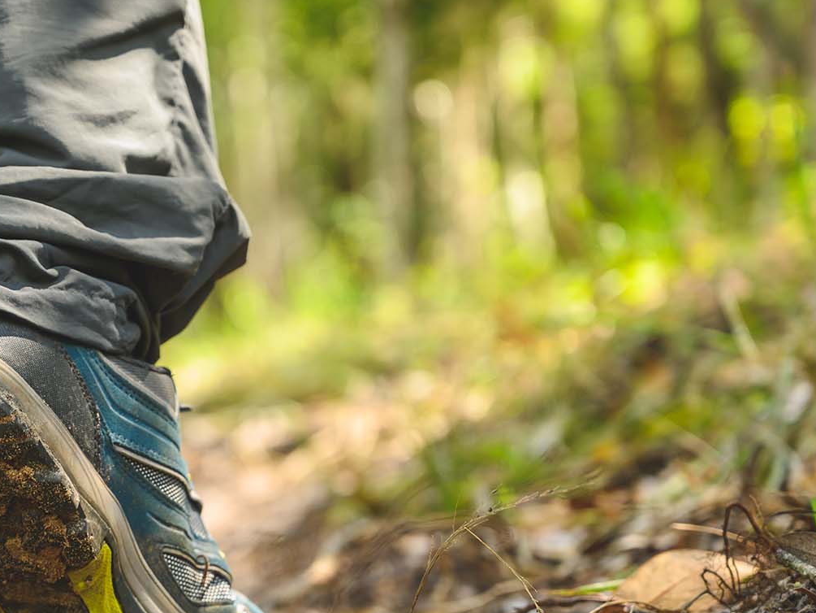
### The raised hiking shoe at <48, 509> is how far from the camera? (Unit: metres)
0.692

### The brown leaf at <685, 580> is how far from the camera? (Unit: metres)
0.819

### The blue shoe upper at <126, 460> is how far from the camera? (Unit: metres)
0.745

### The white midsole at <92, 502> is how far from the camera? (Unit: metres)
0.715

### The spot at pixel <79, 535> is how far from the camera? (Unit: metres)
0.695

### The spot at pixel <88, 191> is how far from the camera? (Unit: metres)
0.732

